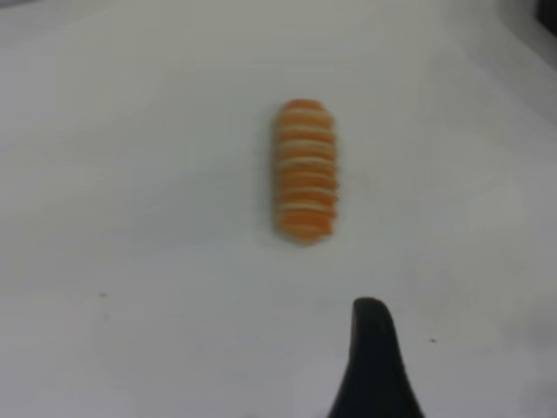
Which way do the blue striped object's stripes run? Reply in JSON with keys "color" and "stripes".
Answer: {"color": "orange, not blue", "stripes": "across its short side"}
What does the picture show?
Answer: A small orange object with pale stripes lies on a whitish surface, with a dark gripper finger reaching in from the bottom edge.
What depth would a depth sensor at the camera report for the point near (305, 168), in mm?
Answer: 495 mm.
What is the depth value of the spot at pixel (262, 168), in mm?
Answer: 537 mm.
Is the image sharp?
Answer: No, it is rather soft and blurry.
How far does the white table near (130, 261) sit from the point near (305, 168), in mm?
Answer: 185 mm.
